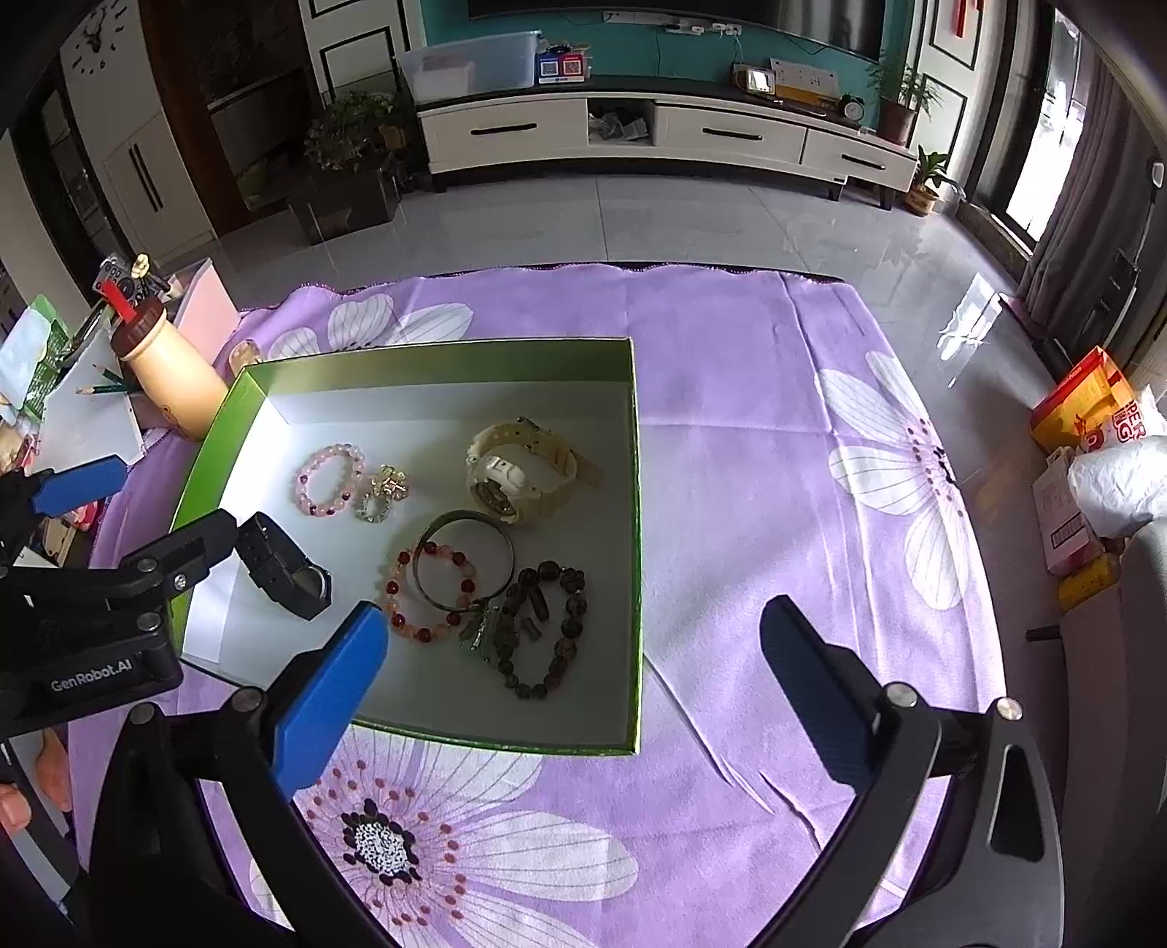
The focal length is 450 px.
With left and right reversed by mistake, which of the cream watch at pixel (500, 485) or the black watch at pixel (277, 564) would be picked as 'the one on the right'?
The black watch
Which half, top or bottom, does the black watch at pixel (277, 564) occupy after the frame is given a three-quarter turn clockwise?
Bottom
